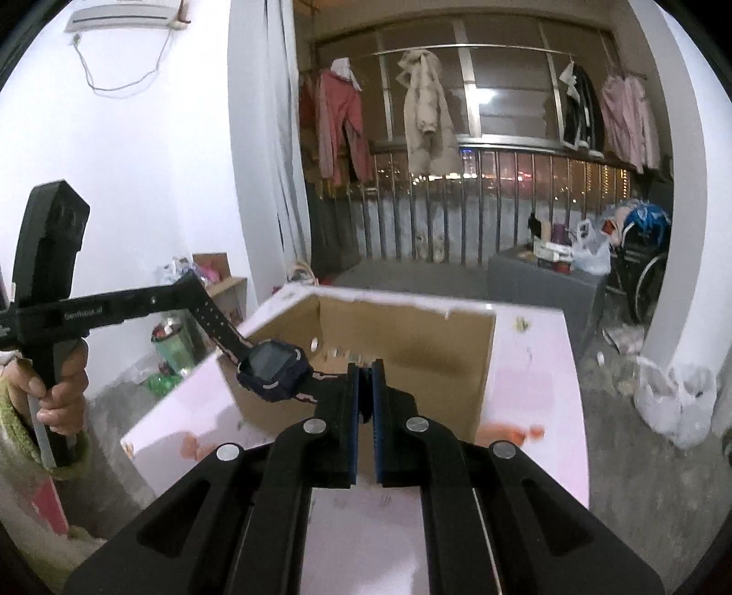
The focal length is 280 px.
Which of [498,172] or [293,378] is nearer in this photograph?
[293,378]

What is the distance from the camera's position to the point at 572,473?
0.676 ft

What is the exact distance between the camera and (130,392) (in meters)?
1.030

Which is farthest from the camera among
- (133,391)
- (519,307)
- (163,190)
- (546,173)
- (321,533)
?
(546,173)

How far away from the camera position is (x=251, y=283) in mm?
1423

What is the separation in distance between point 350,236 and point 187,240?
155.0 centimetres

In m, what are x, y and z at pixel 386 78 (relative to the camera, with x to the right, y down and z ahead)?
(0.216, -2.057, 1.968)

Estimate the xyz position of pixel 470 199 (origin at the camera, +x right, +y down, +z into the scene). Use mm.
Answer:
(880, -845, 2078)

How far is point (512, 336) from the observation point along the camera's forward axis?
47.5 centimetres

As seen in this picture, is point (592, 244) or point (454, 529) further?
point (592, 244)

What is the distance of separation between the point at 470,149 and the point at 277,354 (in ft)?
7.580

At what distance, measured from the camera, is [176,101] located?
3.570 feet

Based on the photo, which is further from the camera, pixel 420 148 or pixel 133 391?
pixel 420 148

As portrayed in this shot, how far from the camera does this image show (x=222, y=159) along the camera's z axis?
1.152 metres

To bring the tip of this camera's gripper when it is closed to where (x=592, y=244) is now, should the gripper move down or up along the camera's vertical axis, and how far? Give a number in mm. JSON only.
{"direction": "up", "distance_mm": 293}

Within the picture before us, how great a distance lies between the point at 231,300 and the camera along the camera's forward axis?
1473mm

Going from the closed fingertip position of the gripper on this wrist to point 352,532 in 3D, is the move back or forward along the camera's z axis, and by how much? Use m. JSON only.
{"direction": "forward", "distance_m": 0.076}

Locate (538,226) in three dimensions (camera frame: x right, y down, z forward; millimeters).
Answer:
(1045, -453, 1396)

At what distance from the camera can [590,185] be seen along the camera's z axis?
150.3 cm

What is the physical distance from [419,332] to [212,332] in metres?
0.292

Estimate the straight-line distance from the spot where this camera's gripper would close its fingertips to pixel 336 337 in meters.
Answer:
0.364

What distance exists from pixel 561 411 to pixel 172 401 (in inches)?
24.15

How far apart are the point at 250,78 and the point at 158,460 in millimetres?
1648

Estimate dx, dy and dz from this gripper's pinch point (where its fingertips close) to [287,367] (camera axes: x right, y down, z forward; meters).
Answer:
(-0.048, 0.004, 0.039)

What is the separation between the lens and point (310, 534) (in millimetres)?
203

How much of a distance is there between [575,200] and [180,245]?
285.2 centimetres

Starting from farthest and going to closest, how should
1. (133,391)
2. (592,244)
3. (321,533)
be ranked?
(133,391)
(592,244)
(321,533)
